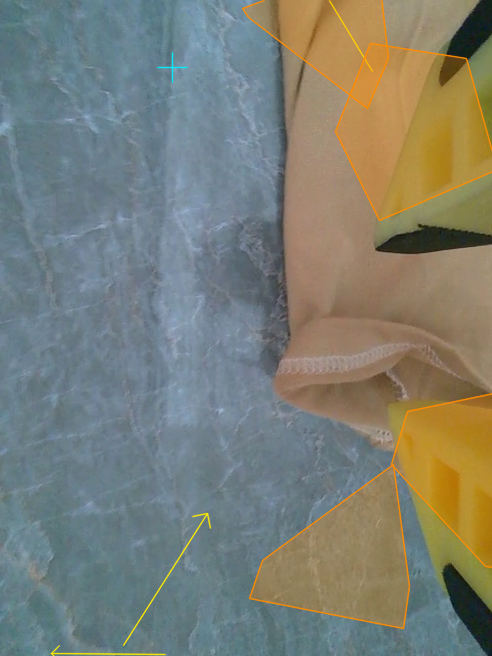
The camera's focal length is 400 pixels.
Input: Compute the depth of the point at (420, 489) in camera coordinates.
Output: 7.1 centimeters
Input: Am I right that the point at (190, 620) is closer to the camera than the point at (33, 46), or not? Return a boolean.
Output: false
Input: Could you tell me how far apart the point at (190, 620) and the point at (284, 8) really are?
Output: 25.3 centimeters
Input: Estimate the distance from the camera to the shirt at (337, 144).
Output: 14.9 centimeters
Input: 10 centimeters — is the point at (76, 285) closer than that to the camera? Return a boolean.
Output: false
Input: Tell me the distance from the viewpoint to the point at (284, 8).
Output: 14.2 centimeters
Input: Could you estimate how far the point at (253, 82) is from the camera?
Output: 15.4 centimeters
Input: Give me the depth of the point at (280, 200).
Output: 16.0 centimeters
